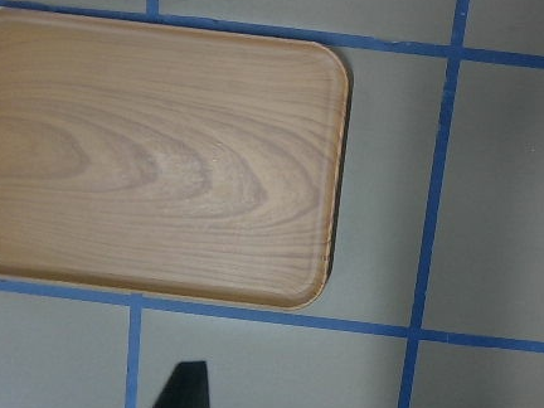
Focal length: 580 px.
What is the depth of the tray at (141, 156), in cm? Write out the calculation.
True size: about 22.5 cm
Opposite edges: (130, 288), (161, 26)
Apparent size = sqrt((161 - 130)^2 + (288 - 26)^2) = 264 px
Depth = focal length * true size / apparent size = 580 * 22.5 / 264 = 49.4 cm
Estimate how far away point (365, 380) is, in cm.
51.4
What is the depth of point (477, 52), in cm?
46.3
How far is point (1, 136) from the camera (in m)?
0.483
